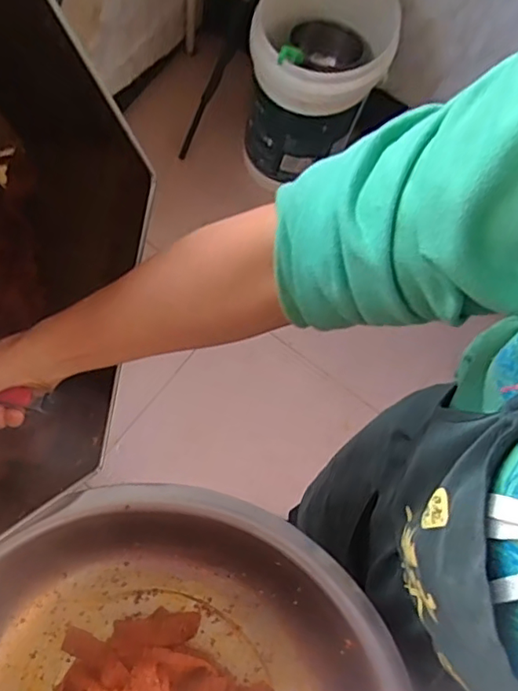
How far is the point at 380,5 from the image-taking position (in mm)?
1482

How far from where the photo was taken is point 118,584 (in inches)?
20.12

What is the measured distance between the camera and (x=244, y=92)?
173.5cm

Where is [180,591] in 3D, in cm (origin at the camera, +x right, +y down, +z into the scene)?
(-8.2, 26.2, 52.2)

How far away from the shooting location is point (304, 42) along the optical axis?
5.240 ft

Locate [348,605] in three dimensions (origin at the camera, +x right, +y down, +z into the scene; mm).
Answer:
(76, 227, 445)

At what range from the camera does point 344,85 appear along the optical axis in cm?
138.7

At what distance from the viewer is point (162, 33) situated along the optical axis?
1728mm

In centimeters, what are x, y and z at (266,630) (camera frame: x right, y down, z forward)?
(0.9, 29.2, 50.8)

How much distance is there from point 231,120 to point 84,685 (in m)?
1.56

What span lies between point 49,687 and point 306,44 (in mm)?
1537

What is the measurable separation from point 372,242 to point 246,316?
0.12 meters

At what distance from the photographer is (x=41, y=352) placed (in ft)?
1.34

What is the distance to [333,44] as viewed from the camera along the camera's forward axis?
161.5cm

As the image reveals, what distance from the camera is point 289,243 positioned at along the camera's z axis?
1.103 ft

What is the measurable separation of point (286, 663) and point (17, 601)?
282 mm
